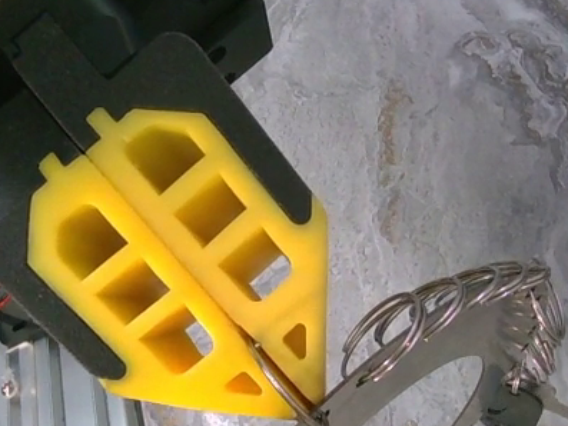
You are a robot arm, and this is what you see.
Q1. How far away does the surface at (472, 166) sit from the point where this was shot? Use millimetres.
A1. 325 millimetres

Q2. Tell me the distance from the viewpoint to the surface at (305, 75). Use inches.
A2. 16.3 inches

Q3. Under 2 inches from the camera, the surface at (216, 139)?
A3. no

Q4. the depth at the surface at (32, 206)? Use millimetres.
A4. 91 millimetres

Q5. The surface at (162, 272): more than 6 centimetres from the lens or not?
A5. yes

